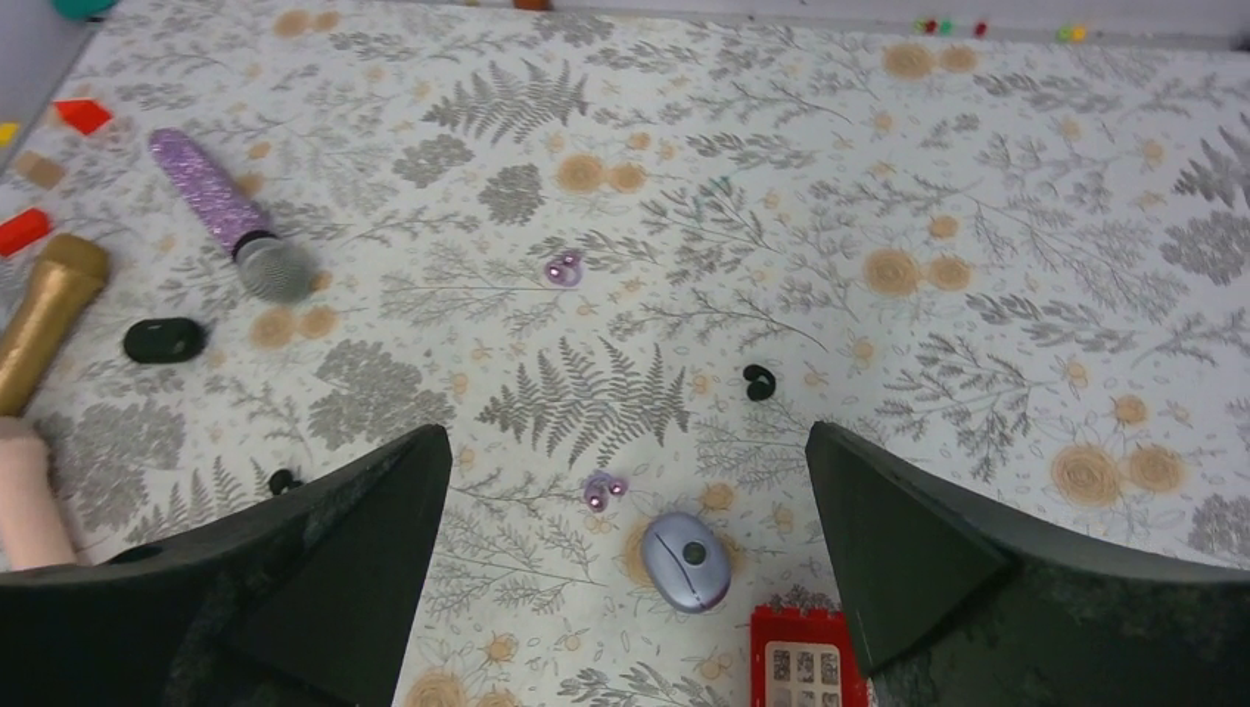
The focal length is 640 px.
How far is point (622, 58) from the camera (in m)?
0.578
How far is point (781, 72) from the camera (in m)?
0.547
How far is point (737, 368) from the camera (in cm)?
46.0
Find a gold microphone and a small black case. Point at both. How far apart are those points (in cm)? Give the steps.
Gold microphone: pixel (71, 264), depth: about 53.4 cm
Small black case: pixel (162, 339), depth: about 51.3 cm
Gap in the image plane: about 11.3 cm
Depth gap = 53.4 - 51.3 = 2.1 cm
Distance = sqrt(gap in the image plane^2 + depth gap^2) = sqrt(11.3^2 + 2.1^2) = 11.5 cm
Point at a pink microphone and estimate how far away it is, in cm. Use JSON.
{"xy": [33, 529], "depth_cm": 45.8}
